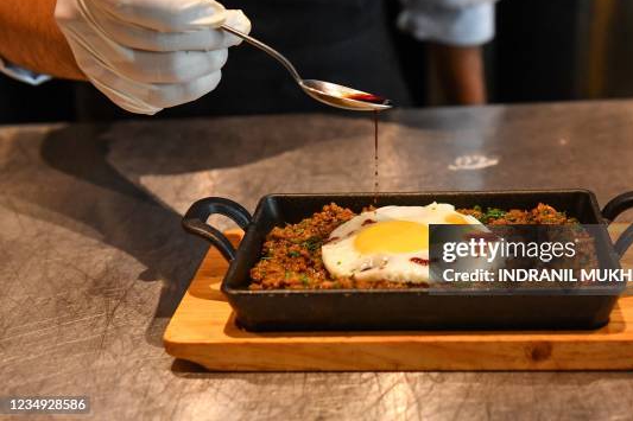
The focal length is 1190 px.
Q1. what depth is the white latex glove at
A rough figure will do.
A1. 67 centimeters

Q2. Between the metal spoon and the wooden serving board, which is further from where the shot was taken?
A2. The metal spoon

Q3. How far is the fried egg from where the picture was taken? A rough figure will do.
A3. 64 centimeters

Q4. What distance separates the cast iron pan from the camera? A rough figure will do.
A4. 60 centimeters

Q5. Say the depth of the spot at (290, 240). A rough figure will do.
A5. 67 centimeters

Q6. What's the z-distance of the spot at (543, 259) from the camera? A rough figure will do.
A6. 63 centimeters

Q7. how far away is the fried egg @ (387, 243) from the white latex glove @ (144, 26)
A rough figure will do.
A7. 19 centimeters

Q8. From the cast iron pan @ (417, 300), how far is the metal spoon @ (318, 85)? A rough figure will do.
A8. 18 centimeters

